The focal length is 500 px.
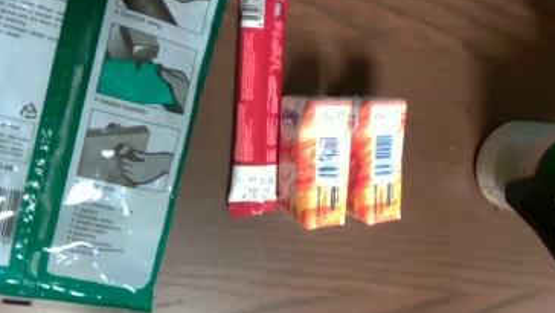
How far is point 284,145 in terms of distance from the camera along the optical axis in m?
0.306

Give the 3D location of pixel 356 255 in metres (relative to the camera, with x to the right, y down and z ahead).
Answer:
(0.057, 0.072, 0.359)

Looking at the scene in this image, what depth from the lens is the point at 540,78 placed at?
0.384 meters

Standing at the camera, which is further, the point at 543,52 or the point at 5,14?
the point at 543,52

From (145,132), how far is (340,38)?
140 millimetres

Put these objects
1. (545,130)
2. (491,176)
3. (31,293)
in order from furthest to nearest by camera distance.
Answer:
(491,176)
(545,130)
(31,293)

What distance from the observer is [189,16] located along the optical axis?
285 mm

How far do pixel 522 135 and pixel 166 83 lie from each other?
0.244 metres

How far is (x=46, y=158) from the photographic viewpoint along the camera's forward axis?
0.879 feet

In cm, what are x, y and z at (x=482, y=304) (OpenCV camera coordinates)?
(16.9, 12.2, 40.3)

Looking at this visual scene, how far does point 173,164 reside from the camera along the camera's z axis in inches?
11.56

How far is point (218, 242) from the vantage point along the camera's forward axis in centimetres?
32.4

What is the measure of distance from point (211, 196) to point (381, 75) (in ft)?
0.464

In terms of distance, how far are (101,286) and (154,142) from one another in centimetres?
9.2

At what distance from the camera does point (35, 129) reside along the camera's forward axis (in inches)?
10.42

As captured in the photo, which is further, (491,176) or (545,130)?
(491,176)

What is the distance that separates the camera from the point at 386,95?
0.346 m

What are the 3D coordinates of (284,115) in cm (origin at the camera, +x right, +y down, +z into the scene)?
(0.4, -2.5, 30.6)

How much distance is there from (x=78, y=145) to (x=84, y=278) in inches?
3.12

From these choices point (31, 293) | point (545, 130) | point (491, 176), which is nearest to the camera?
point (31, 293)

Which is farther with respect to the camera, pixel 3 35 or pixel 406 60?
pixel 406 60

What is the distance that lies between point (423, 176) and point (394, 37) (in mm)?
102

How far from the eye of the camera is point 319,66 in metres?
0.327
